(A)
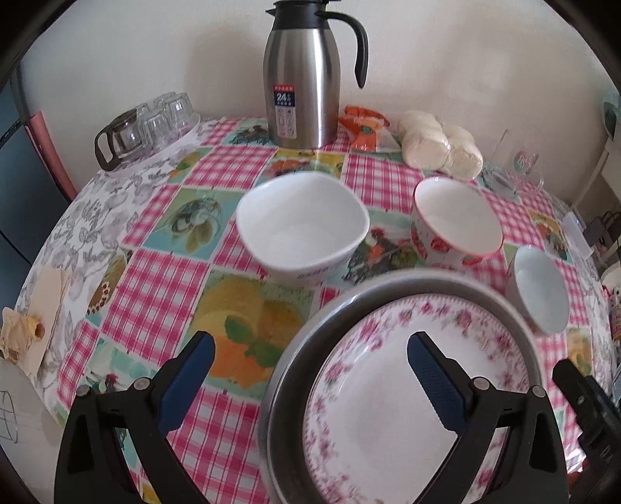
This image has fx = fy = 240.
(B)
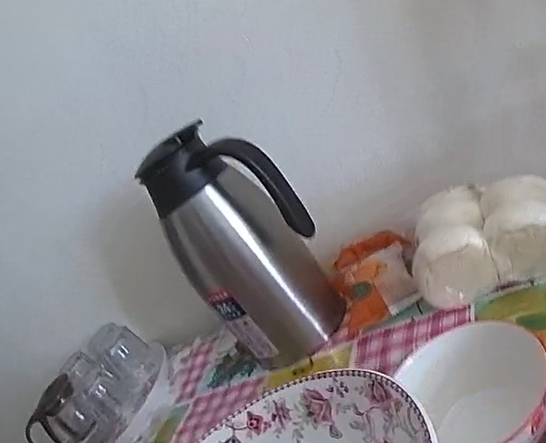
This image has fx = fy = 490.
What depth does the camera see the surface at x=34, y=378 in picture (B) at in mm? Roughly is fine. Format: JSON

{"answer_mm": 1012}

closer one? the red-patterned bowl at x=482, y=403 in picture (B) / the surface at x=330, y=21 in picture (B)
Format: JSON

{"answer": "red-patterned bowl at x=482, y=403 in picture (B)"}

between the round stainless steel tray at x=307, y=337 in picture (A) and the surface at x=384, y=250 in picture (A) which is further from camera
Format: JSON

{"answer": "surface at x=384, y=250 in picture (A)"}

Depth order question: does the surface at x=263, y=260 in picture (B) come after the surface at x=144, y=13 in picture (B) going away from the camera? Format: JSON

{"answer": false}

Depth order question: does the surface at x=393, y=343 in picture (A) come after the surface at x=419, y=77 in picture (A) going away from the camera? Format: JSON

{"answer": false}

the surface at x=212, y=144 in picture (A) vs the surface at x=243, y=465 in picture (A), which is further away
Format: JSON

{"answer": "surface at x=212, y=144 in picture (A)"}

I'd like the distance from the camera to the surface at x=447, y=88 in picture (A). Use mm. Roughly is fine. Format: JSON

{"answer_mm": 331}

